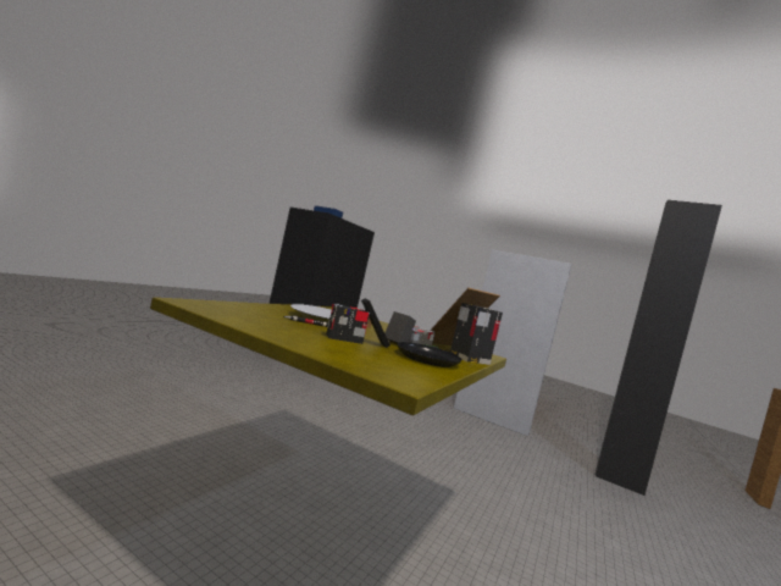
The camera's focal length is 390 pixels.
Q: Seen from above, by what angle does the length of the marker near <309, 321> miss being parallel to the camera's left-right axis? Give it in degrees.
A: 12°
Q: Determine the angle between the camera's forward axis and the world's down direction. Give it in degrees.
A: 88°
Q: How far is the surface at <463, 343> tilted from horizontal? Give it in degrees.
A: 90°
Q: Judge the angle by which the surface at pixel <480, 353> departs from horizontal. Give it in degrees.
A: 90°
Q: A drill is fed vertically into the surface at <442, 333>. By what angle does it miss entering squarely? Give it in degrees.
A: 50°
